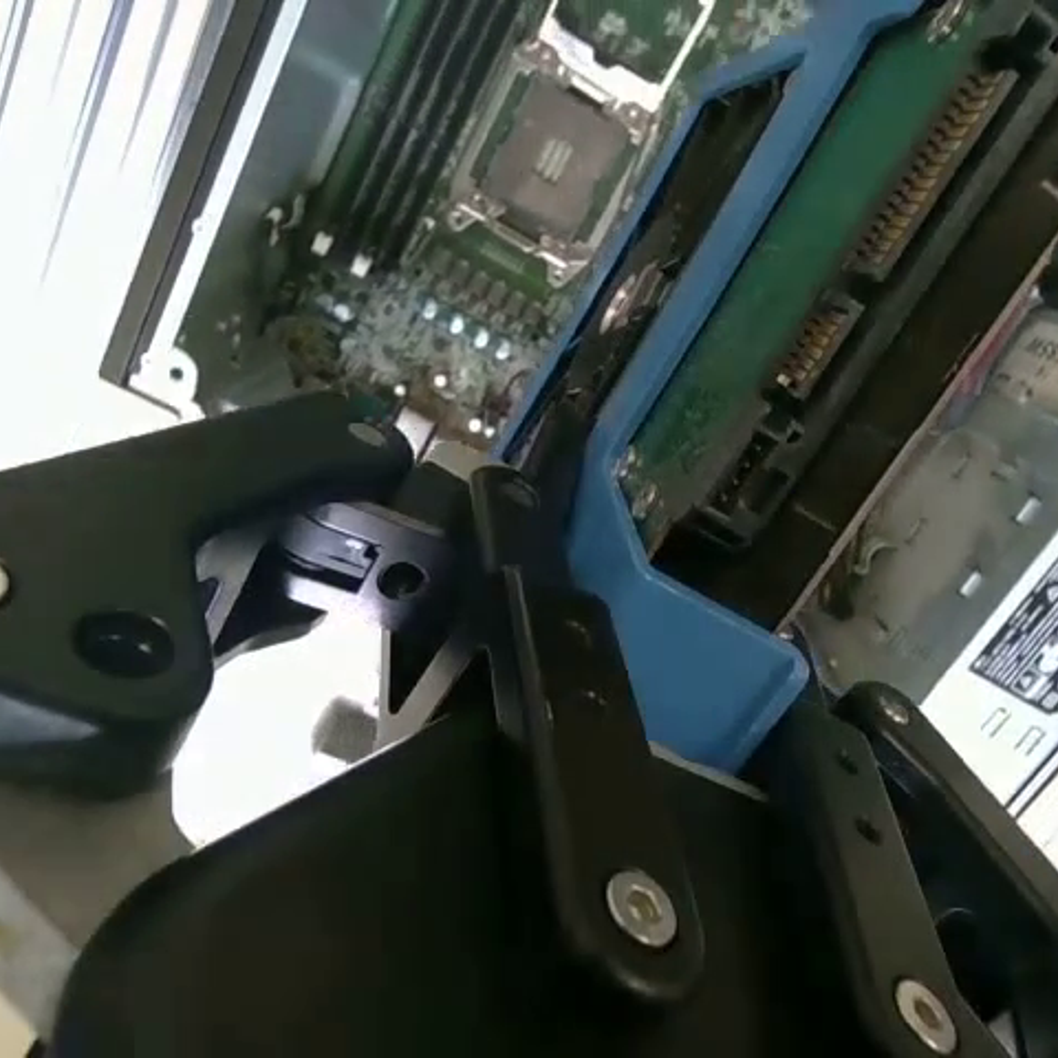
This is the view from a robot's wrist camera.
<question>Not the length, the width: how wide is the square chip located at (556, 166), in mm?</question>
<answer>~61 millimeters</answer>
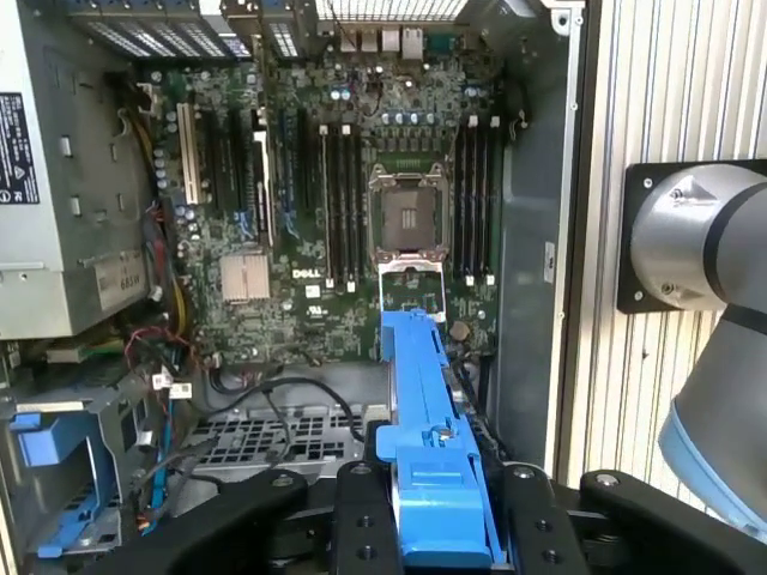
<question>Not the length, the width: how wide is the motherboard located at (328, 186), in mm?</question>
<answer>~310 millimeters</answer>
